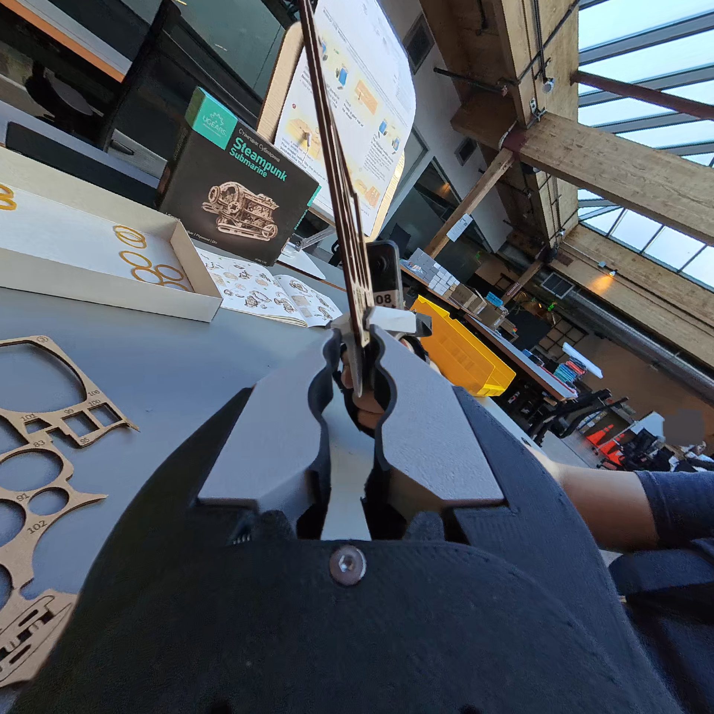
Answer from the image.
(1) Identify the one closer to the camera: the point at (226, 321) or the point at (656, 174). Tell me briefly.
Solution: Should be the point at (226, 321).
(2) what depth is the point at (631, 88) at
Tell me briefly.
Solution: About 3.683 metres.
(3) The point at (295, 150) or the point at (685, 635), which one's closer? Tell me briefly.
Solution: Going with the point at (685, 635).
(4) is the point at (213, 345) further away than 0.2 metres from cam
Return a boolean.
Solution: True
